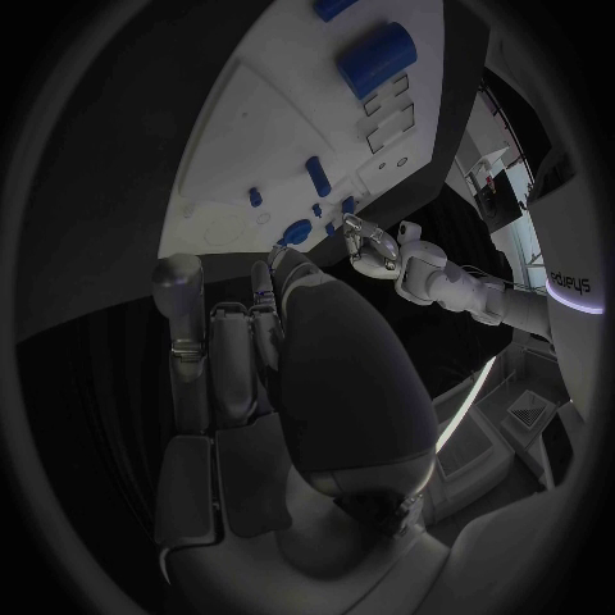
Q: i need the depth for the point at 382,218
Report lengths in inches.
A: 20.7 inches.
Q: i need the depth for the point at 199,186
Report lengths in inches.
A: 5.0 inches.
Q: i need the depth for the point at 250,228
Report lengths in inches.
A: 10.2 inches.
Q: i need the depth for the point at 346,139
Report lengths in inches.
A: 6.6 inches.
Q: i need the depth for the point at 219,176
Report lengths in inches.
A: 5.2 inches.
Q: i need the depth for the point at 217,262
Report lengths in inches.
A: 11.8 inches.
